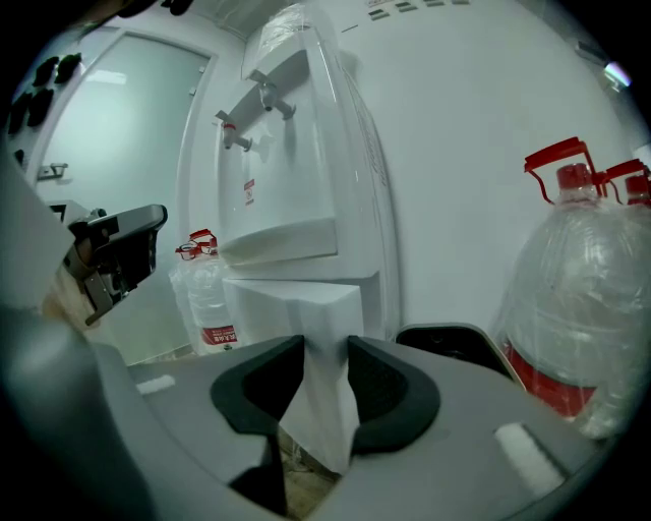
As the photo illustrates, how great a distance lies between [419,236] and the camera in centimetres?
33.0

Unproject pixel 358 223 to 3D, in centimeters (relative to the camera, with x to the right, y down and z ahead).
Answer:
(3.0, -3.2, 13.5)

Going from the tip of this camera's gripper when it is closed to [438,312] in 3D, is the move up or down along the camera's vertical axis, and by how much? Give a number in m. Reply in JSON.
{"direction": "down", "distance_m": 0.080}

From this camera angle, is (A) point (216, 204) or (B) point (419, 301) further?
(B) point (419, 301)

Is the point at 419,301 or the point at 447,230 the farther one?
the point at 419,301

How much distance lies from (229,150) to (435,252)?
0.525 m

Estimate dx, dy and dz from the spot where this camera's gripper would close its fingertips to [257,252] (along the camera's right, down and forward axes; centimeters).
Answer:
(-7.6, -6.0, 7.3)

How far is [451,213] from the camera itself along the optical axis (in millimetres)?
286

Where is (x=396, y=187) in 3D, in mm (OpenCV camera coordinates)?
(176, -178, 345)

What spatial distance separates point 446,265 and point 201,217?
1097mm

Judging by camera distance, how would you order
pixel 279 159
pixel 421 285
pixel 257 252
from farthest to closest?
pixel 421 285 → pixel 279 159 → pixel 257 252

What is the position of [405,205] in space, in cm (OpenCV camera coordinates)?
(19.4, -13.1, 33.9)

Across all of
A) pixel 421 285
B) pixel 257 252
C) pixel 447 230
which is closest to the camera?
pixel 257 252

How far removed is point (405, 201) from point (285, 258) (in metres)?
0.323

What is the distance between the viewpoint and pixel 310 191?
0.185m

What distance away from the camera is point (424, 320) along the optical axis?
336mm

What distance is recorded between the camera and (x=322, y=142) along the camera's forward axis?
5.41 inches

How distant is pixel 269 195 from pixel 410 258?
0.335 metres

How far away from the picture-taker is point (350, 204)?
0.135 metres

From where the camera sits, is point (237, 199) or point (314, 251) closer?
point (314, 251)

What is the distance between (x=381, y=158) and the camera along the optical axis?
1.144 ft

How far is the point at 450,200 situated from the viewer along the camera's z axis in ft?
0.931

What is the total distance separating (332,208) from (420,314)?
36.1 centimetres

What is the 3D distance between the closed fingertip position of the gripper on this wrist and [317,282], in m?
0.057

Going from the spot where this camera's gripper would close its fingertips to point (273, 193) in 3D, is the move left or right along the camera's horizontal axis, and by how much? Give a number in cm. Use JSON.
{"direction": "left", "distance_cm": 7.5}

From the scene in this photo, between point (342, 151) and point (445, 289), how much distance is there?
36.6 cm

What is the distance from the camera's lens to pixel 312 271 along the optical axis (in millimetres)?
161
